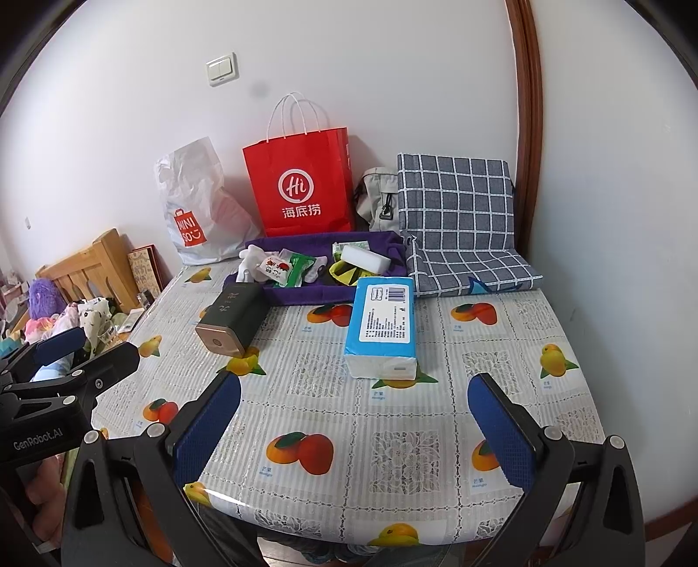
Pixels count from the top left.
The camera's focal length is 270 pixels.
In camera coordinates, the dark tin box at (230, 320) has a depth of 382 mm.
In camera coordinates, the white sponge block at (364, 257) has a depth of 474 mm.
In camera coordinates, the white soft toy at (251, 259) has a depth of 502 mm.
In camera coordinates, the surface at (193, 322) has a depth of 479 mm.
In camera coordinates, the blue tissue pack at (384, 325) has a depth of 352 mm.
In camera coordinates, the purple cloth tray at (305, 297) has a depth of 474 mm.
